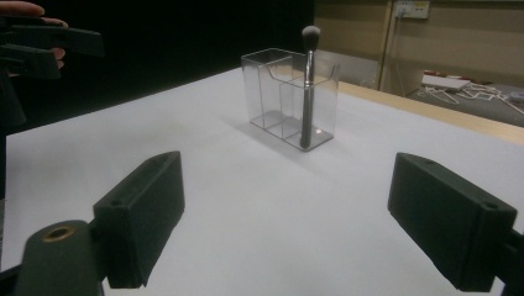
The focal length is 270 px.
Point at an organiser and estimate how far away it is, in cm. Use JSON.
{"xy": [291, 99], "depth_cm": 32.0}
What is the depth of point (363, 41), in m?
1.652
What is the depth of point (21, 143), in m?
0.420
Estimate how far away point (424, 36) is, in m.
1.428
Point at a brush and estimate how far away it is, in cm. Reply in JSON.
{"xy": [308, 86], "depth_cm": 29.8}
